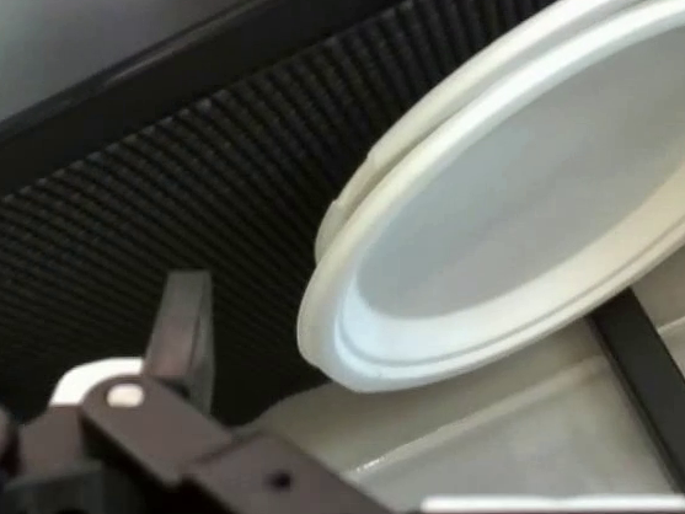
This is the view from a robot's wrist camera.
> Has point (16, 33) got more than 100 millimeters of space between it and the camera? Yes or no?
yes
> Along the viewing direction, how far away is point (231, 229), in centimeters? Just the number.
30.7
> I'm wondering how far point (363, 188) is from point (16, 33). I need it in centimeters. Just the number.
10.9
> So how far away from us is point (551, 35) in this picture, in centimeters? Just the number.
23.6
